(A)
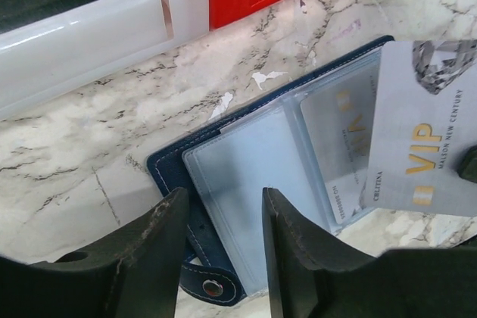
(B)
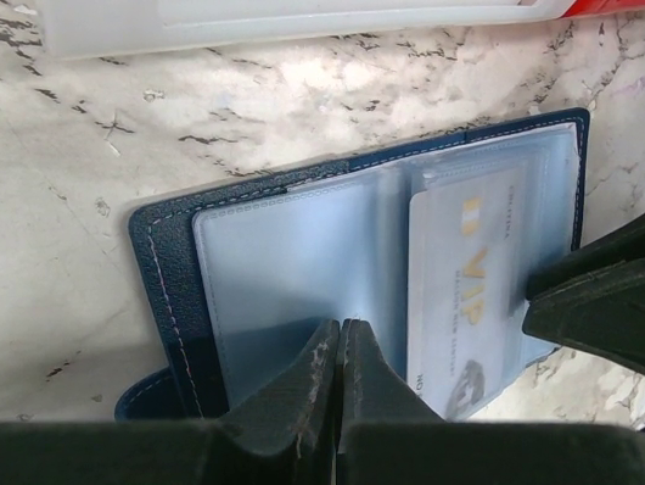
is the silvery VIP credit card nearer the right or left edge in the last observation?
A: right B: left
A

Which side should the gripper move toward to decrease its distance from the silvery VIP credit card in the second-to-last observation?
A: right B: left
A

